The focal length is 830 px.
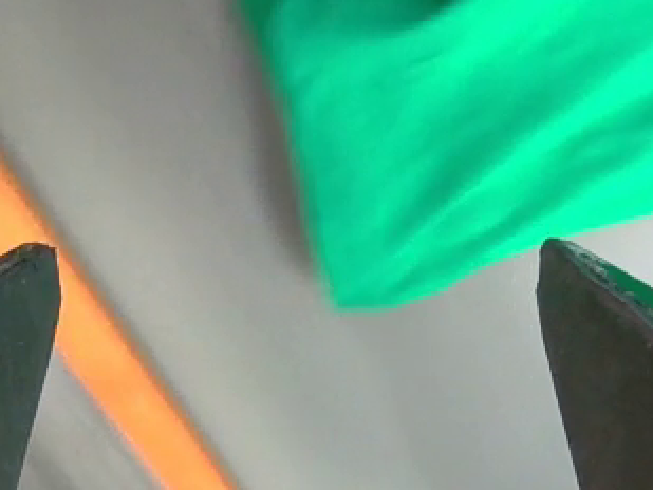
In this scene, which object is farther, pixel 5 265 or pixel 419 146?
pixel 419 146

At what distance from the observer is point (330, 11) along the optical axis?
0.228m

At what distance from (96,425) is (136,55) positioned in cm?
15.2

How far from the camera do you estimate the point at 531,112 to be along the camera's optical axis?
24.3 cm

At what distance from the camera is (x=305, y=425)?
1.098ft

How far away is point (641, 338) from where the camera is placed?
4.20 inches

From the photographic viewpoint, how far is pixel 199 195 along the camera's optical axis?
270 mm

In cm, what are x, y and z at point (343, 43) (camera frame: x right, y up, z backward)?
(0.5, 5.8, -23.2)

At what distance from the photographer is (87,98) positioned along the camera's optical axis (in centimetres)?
24.6

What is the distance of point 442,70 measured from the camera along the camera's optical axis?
0.773ft

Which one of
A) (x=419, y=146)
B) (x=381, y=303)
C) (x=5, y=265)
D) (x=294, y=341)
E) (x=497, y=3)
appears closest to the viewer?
(x=5, y=265)

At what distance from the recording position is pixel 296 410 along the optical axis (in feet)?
1.082

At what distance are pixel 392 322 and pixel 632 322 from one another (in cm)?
19.8

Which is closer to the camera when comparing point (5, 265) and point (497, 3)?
point (5, 265)

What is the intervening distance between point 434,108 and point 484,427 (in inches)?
6.01

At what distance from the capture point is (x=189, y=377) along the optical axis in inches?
12.44

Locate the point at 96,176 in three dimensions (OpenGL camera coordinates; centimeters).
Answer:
(-7.5, 2.2, -26.3)

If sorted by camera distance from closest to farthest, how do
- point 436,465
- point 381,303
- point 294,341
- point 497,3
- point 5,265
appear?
point 5,265 → point 497,3 → point 381,303 → point 294,341 → point 436,465

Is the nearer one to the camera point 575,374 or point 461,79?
point 575,374

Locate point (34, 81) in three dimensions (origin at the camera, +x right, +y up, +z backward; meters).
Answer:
(-0.088, 0.049, -0.242)

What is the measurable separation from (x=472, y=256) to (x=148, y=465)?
5.93 inches

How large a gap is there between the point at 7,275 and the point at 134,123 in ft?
0.446

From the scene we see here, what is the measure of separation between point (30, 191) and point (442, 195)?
0.430 ft
